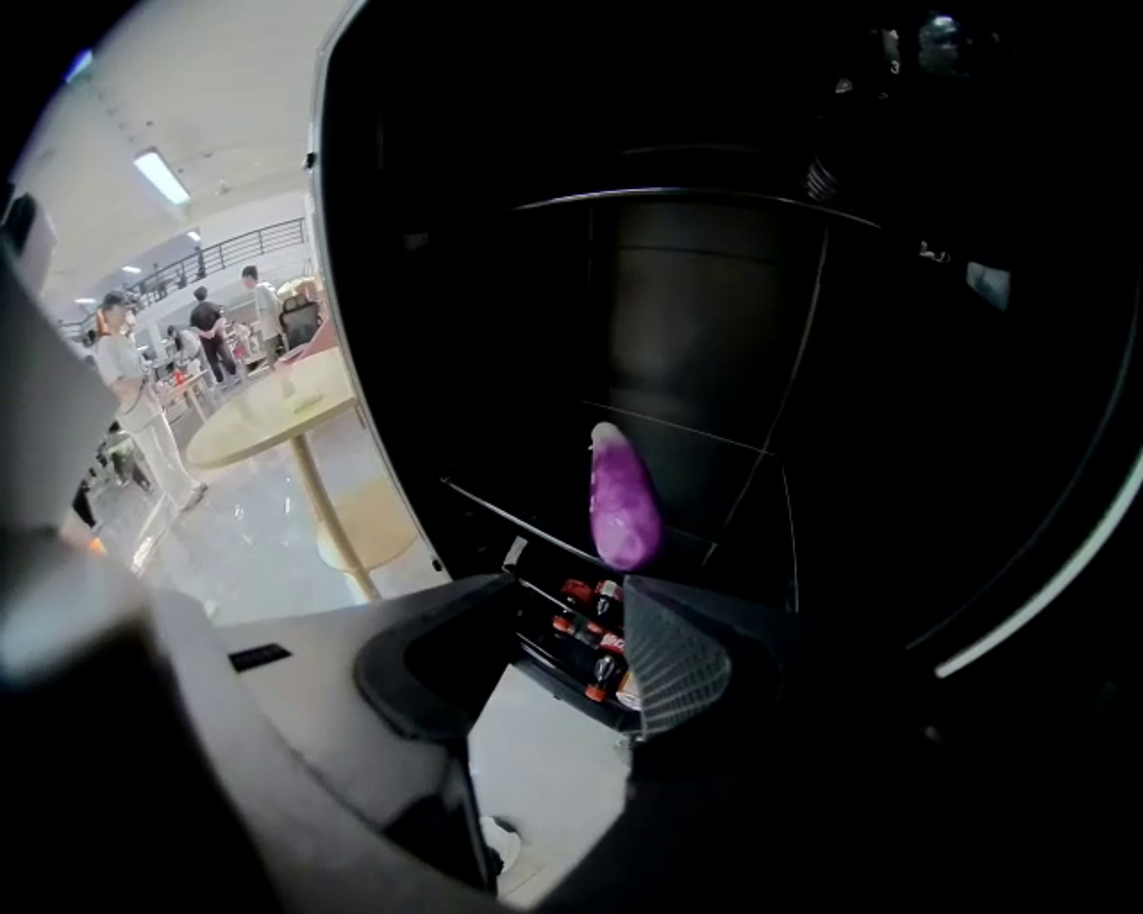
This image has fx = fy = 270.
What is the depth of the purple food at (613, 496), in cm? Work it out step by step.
Physical span ≈ 4.1 cm
Edges: (589, 503), (653, 487)
Span in the image = √((653 - 589)² + (503 - 487)²) = 66 px
Depth = focal length × physical span / span in the image = 270 × 4.1 / 66 = 16.8 cm
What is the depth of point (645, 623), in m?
0.083
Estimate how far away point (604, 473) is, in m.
0.178
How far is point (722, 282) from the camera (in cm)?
26.4
